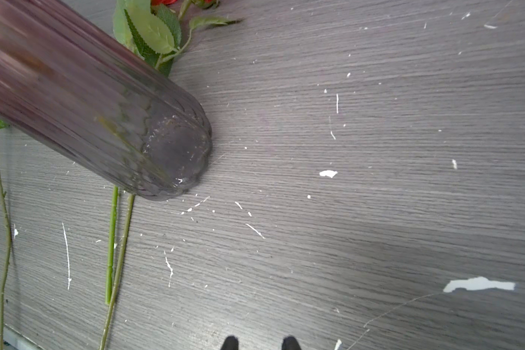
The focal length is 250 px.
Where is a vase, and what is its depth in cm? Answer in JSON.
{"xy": [7, 46], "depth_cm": 13.2}
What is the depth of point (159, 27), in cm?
26.3
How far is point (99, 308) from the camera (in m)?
0.26
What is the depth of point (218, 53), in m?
0.27
